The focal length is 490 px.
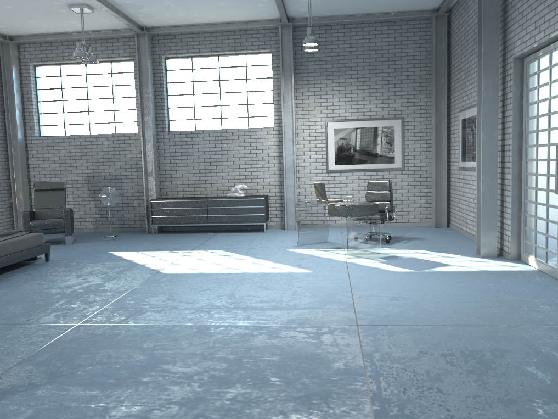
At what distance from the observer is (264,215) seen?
30.3 ft

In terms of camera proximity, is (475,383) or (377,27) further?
(377,27)

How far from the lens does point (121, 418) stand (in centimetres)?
256

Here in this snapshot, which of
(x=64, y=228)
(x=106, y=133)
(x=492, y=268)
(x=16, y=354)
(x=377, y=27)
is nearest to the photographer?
(x=16, y=354)

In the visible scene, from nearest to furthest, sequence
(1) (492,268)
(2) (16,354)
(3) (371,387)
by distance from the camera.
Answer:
(3) (371,387) → (2) (16,354) → (1) (492,268)

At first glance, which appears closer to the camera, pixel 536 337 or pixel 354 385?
pixel 354 385

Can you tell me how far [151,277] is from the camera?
5803mm

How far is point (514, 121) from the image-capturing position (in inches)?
235

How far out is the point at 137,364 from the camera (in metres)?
3.25

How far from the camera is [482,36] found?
20.0 ft

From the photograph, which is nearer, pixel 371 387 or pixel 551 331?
pixel 371 387

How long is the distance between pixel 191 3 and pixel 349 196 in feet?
14.7

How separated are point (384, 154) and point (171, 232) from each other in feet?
14.7

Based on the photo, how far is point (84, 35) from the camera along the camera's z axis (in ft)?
26.7

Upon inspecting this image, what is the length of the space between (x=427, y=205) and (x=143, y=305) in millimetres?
6413

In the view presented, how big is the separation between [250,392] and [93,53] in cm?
891

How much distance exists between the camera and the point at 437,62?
29.3 ft

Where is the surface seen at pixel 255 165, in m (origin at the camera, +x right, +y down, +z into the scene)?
(-0.47, -0.87, 9.68)

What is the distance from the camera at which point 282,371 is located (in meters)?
3.07

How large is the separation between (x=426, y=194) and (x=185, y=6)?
5.56 m

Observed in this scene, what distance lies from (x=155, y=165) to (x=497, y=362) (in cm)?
783

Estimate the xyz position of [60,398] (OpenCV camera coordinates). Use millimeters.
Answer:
(-1260, 1090, 2800)

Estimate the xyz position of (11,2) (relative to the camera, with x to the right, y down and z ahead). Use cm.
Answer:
(-429, -331, 779)
